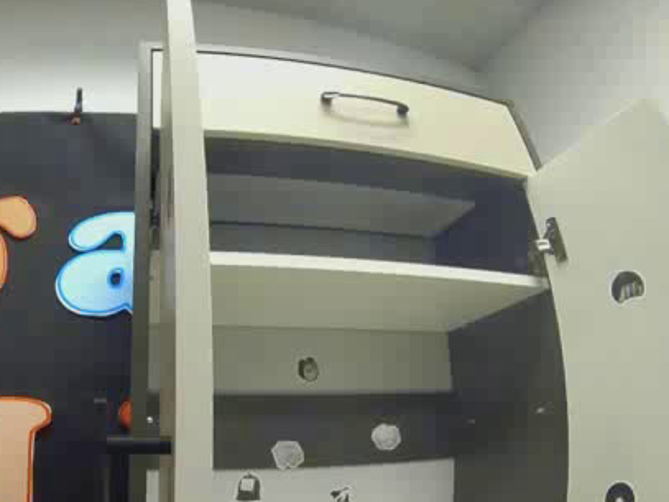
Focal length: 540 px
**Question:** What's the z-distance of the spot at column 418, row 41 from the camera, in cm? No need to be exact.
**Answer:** about 244 centimetres

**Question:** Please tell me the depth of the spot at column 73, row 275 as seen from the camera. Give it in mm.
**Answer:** about 760 millimetres

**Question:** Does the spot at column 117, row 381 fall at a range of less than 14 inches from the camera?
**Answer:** no

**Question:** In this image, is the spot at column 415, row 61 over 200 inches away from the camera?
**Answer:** no

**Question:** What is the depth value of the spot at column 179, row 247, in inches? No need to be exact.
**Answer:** about 8 inches

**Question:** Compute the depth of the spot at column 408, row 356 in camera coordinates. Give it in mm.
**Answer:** about 819 millimetres

